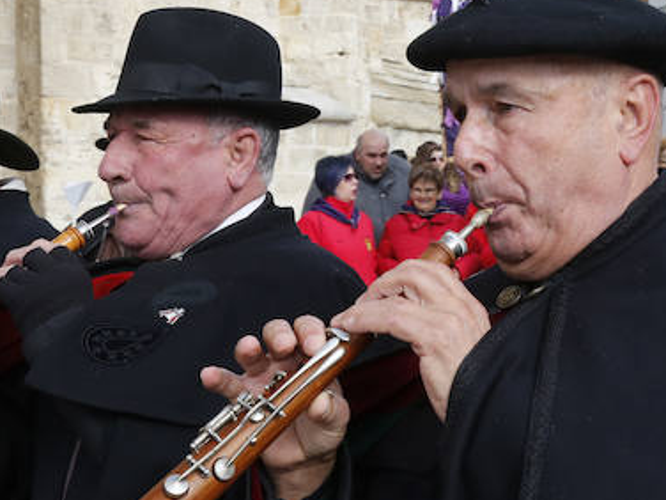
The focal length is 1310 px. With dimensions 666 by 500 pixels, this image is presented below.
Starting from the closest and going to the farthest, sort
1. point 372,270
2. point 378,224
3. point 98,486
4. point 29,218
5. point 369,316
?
point 369,316 < point 98,486 < point 29,218 < point 372,270 < point 378,224

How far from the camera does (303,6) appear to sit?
17.4 metres

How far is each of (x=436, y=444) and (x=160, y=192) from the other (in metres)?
1.02

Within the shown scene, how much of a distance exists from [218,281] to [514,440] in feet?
3.41

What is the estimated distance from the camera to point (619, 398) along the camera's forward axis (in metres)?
1.68

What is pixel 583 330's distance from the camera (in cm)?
176

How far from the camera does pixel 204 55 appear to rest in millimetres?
2842

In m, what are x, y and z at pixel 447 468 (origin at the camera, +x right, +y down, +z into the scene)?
(0.16, 0.29, 1.79)

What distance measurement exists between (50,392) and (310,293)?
0.52 metres

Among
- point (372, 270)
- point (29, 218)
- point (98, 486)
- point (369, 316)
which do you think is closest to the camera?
point (369, 316)

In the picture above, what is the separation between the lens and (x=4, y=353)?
3.10m

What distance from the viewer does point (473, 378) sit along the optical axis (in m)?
1.79

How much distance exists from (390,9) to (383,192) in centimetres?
1160

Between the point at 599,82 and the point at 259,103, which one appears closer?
the point at 599,82

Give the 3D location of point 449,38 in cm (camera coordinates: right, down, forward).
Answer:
(16, -30, 183)

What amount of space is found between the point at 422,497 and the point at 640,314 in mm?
558

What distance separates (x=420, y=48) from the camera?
1.91 m

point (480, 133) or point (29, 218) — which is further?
point (29, 218)

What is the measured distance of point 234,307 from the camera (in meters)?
2.58

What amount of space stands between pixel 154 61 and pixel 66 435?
789 millimetres

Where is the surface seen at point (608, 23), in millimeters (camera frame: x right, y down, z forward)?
(377, -310, 1765)

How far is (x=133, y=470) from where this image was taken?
2.45 metres
